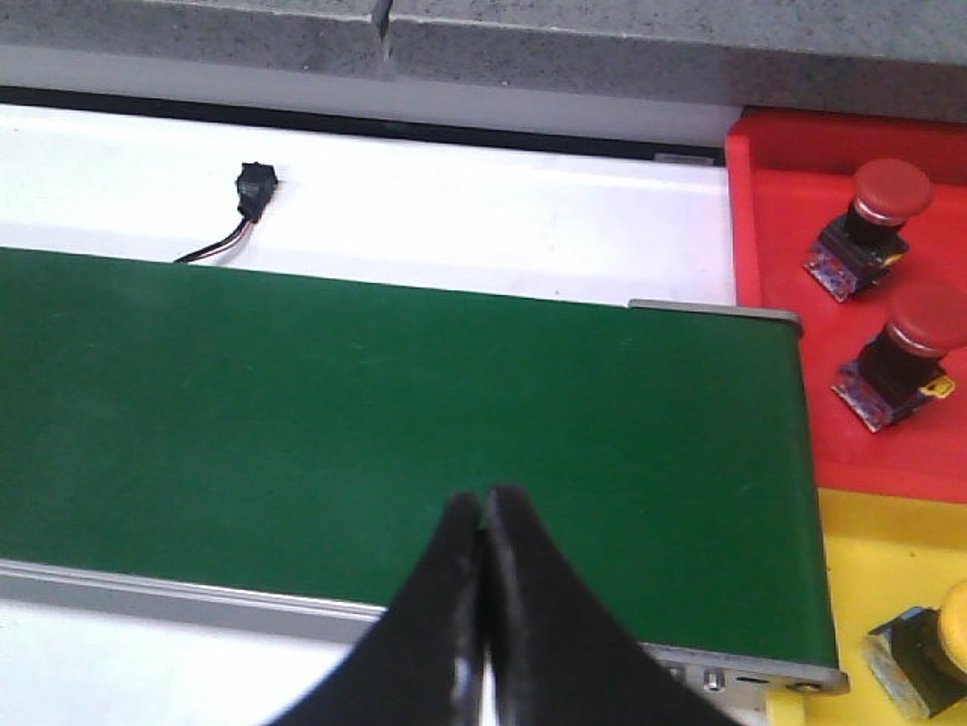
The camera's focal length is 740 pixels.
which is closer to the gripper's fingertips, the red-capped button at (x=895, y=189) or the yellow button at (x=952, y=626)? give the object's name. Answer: yellow button
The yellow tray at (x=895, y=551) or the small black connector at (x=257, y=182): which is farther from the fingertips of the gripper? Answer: small black connector
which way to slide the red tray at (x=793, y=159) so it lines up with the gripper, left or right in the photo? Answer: left
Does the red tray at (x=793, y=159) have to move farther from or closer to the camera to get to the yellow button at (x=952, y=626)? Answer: closer
